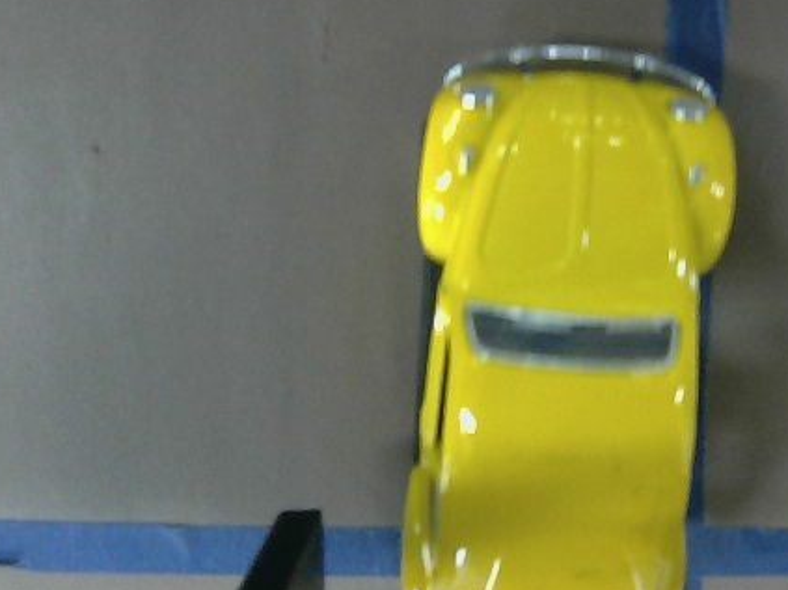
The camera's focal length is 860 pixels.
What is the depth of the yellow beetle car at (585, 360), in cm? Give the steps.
Actual size ≈ 4.0 cm
Endpoints: (429, 353), (697, 365)
Apparent size = √((697 − 429)² + (365 − 353)²) = 268 px
Distance = focal length × actual size ÷ apparent size = 860 × 4.0 ÷ 268 = 12.8 cm
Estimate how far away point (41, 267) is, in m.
0.15
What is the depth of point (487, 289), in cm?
12.6
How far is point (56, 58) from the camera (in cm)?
14.7
